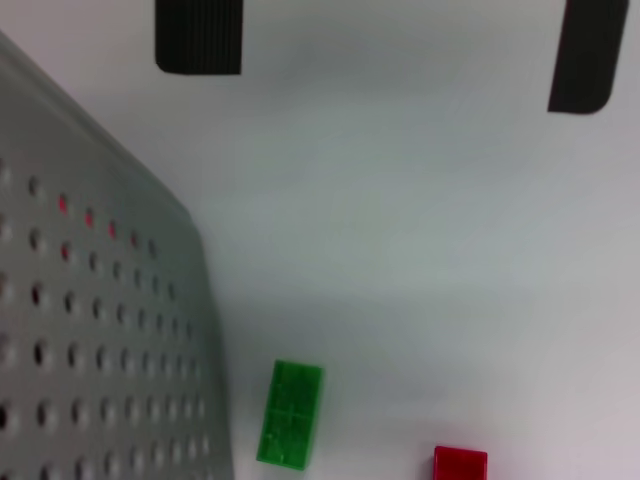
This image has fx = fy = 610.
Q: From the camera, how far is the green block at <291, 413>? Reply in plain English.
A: Maybe 192 mm.
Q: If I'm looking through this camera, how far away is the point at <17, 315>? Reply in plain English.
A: I'd say 100 mm.
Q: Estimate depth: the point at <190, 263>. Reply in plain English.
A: Roughly 191 mm from the viewpoint.
